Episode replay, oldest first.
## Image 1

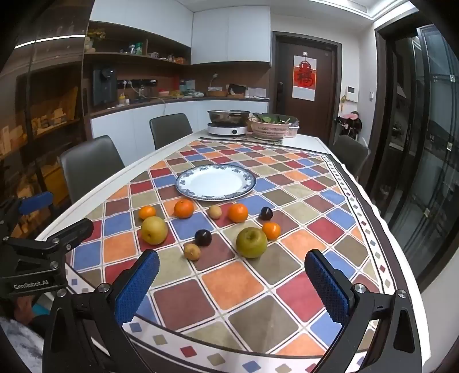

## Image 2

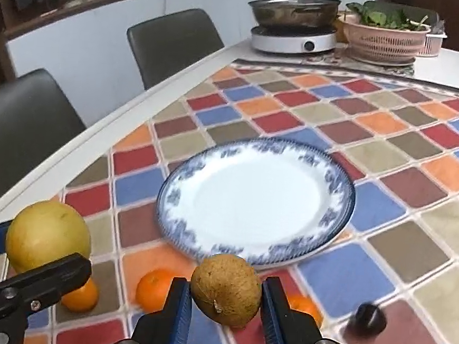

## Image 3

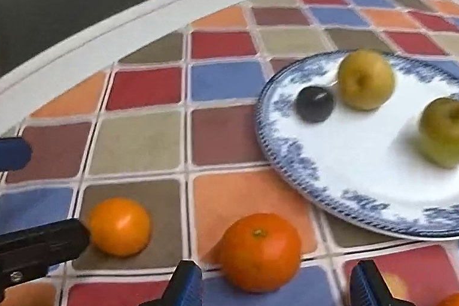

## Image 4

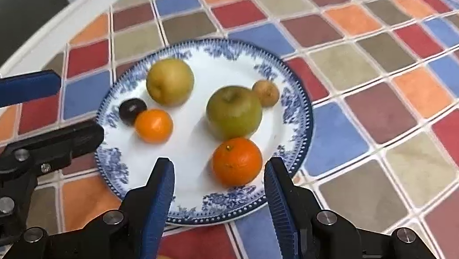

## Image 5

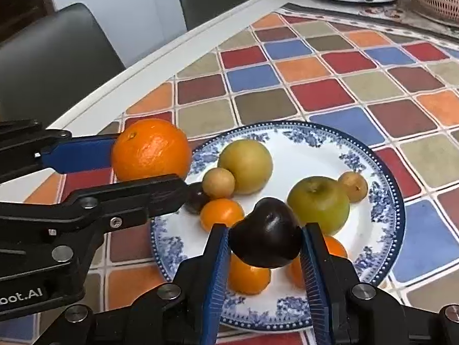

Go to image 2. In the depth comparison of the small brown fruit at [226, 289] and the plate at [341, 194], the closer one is the small brown fruit.
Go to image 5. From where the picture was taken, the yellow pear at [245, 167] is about 26.2 cm away.
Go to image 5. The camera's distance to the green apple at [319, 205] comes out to 22.0 cm.
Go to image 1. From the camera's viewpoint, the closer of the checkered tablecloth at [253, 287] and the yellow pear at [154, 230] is the checkered tablecloth.
